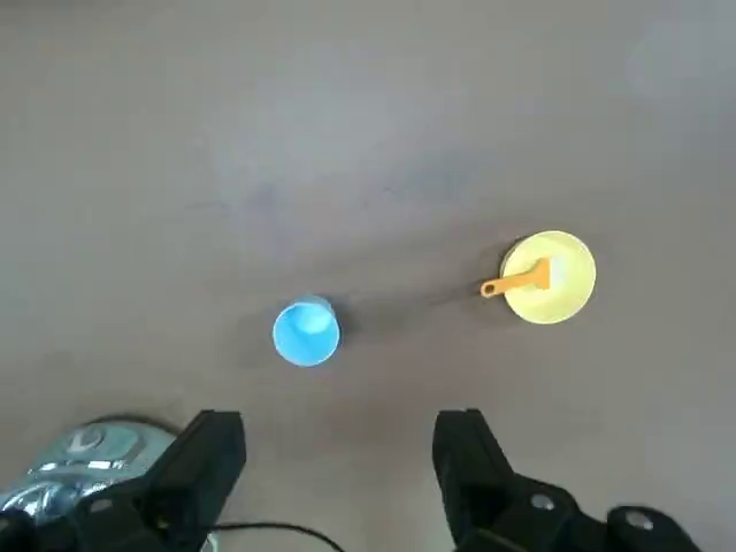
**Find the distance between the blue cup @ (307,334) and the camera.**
Looks like 59.3 cm.

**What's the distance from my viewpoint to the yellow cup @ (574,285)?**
About 57.8 cm from the camera.

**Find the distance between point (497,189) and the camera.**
Close to 57.3 cm.

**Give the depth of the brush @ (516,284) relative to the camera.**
Maybe 55.5 cm.

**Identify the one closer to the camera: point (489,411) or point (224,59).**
Point (224,59) is closer to the camera.

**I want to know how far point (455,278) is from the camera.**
59.5 cm.

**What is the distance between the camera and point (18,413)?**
The camera is 60.7 cm from point (18,413).

